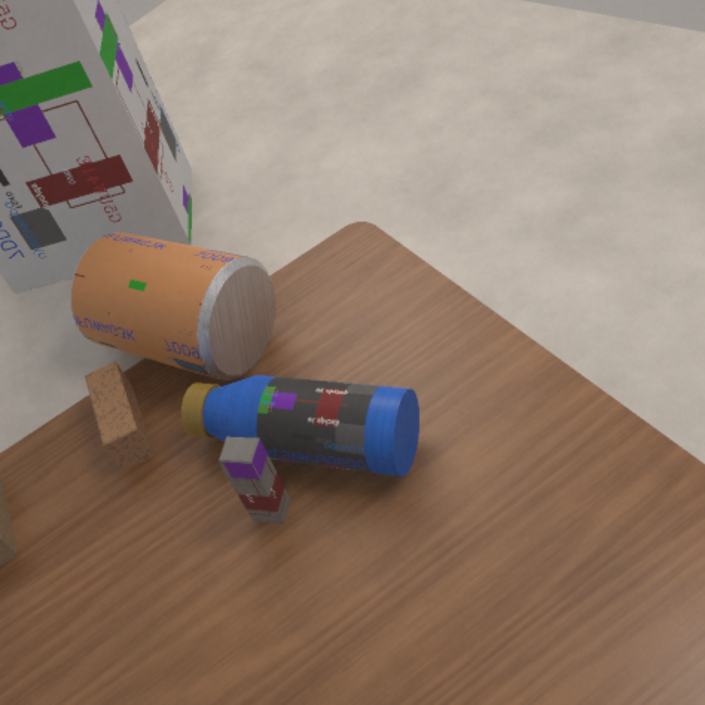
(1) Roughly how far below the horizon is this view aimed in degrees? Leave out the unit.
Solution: 47
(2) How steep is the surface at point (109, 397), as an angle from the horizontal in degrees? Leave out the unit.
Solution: 0
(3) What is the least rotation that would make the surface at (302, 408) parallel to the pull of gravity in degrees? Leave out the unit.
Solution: 73
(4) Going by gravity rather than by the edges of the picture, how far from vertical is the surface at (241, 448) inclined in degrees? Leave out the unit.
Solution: 90
